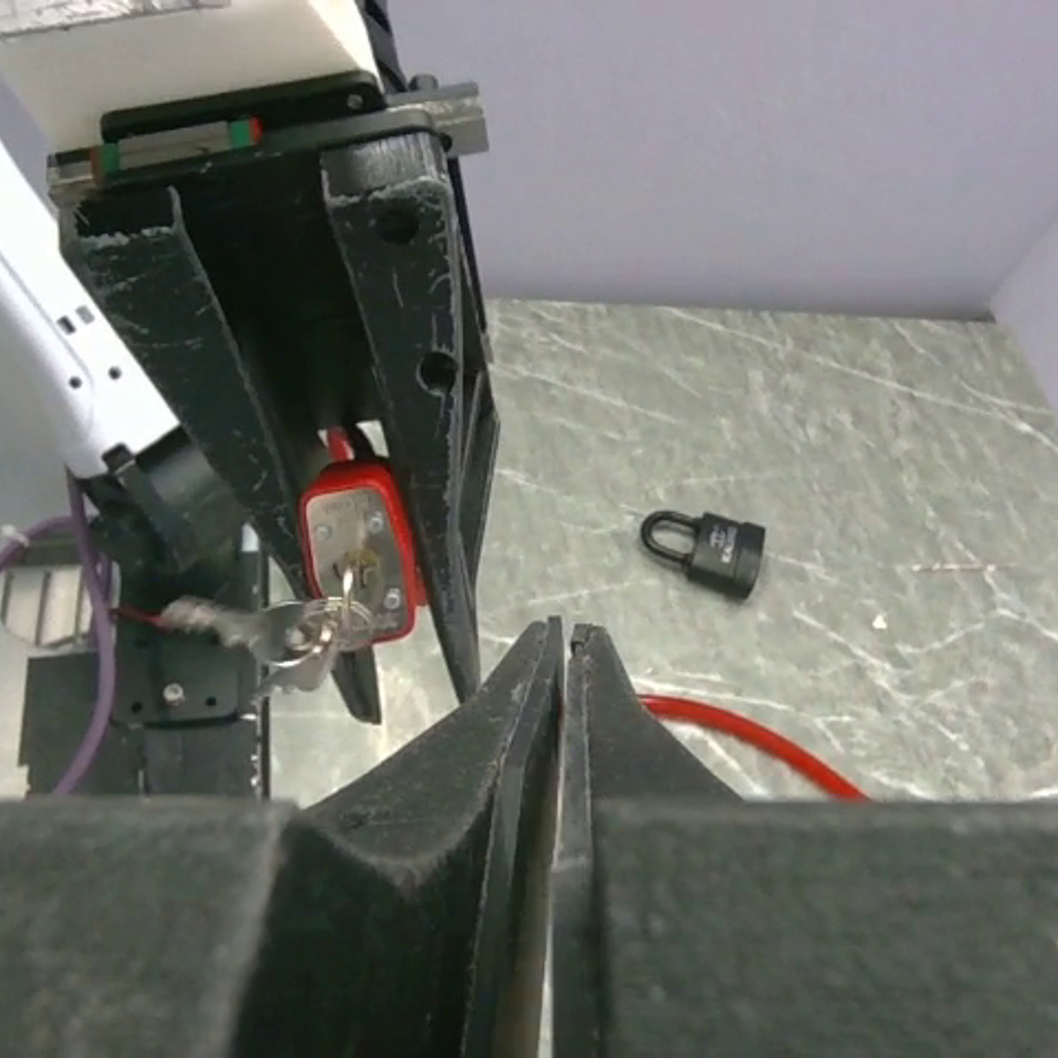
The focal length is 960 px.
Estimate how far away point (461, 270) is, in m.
0.193
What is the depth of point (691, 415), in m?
0.790
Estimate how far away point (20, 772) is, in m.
0.517
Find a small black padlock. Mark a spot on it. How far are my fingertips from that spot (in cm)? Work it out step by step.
Where the fingertips would meet: pixel (564, 645), depth ≈ 14.9 cm
Small black padlock: pixel (730, 541), depth ≈ 69.3 cm
Ahead = object depth - fingertip depth = 69.3 - 14.9 = 54.4 cm
Right of the fingertips ≈ 9.9 cm
Down from the fingertips ≈ -0.7 cm
Distance = sqrt(ahead^2 + right^2 + down^2) = sqrt(54.4^2 + 9.9^2 + (-0.7)^2) = 55.3 cm
